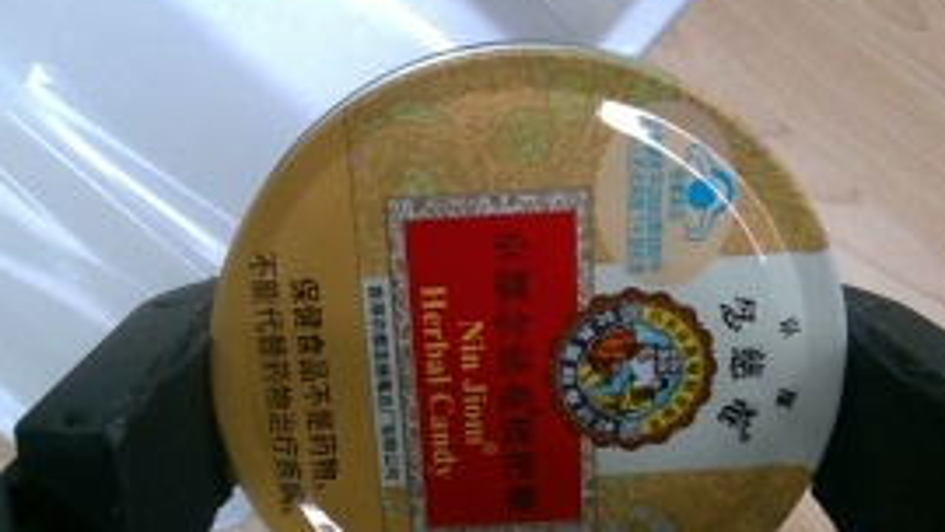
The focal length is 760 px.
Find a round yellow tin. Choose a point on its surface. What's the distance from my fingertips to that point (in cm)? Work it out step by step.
Where the fingertips would meet: at (510, 327), depth ~ 11.2 cm
Round yellow tin: at (526, 355), depth ~ 7.9 cm
Ahead = object depth - fingertip depth = 7.9 - 11.2 = -3.3 cm
Right of the fingertips ~ -0.1 cm
Down from the fingertips ~ 0.1 cm
Distance = sqrt(ahead**2 + right**2 + down**2) = sqrt((-3.3)**2 + (-0.1)**2 + 0.1**2) = 3.3 cm
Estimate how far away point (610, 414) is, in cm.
8.1
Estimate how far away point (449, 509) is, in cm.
8.3
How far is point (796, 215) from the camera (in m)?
0.077
